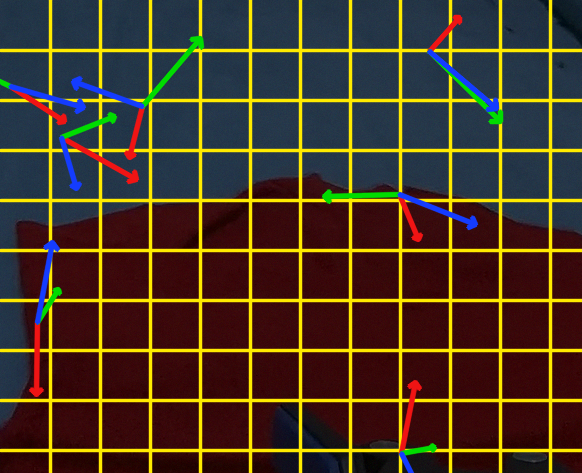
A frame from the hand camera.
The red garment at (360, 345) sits 0.33 meters from the camera.
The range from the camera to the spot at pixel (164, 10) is 0.71 meters.
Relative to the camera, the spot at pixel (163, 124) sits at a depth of 0.49 meters.
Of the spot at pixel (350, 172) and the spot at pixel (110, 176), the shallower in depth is the spot at pixel (110, 176).
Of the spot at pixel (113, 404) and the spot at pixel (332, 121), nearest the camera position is the spot at pixel (113, 404).
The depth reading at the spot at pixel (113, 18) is 0.66 meters.
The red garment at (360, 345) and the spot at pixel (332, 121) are 0.27 meters apart.
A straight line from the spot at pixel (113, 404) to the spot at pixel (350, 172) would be 0.28 meters long.
